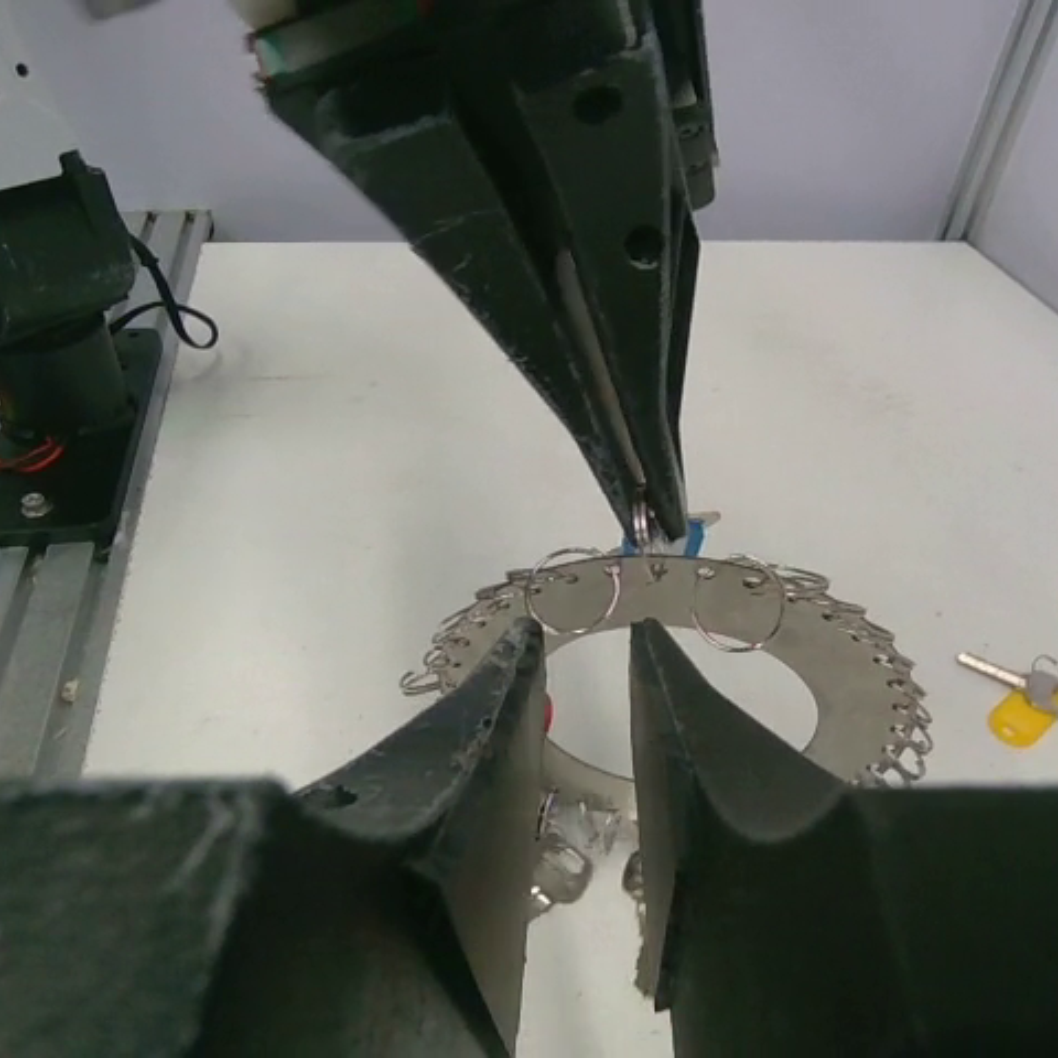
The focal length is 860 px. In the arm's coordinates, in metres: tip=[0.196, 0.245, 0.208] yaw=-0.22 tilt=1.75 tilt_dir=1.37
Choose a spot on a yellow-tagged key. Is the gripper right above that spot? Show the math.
Yellow-tagged key: pixel (1041, 695)
Spot straight below the gripper: (534, 1051)
Gap right in the picture ≈ 0.229 m
Gap up in the picture ≈ 0.157 m
Picture right, in the arm's axes = (cos(yaw), sin(yaw)) = (cos(-0.22), sin(-0.22)) = (0.976, -0.218)
Picture up, in the arm's axes = (-sin(yaw), cos(yaw)) = (0.218, 0.976)
Move = gap right * picture right + gap up * picture up = 0.229 * (0.976, -0.218) + 0.157 * (0.218, 0.976) = (0.258, 0.103) m
Goal = tip + move = (0.196, 0.245) + (0.258, 0.103) = (0.454, 0.348) m
Length of the move = sqrt(0.258^2 + 0.103^2) = 0.278 m
Lined up (within 0.02 m)? 0.278 >= 0.02, so no
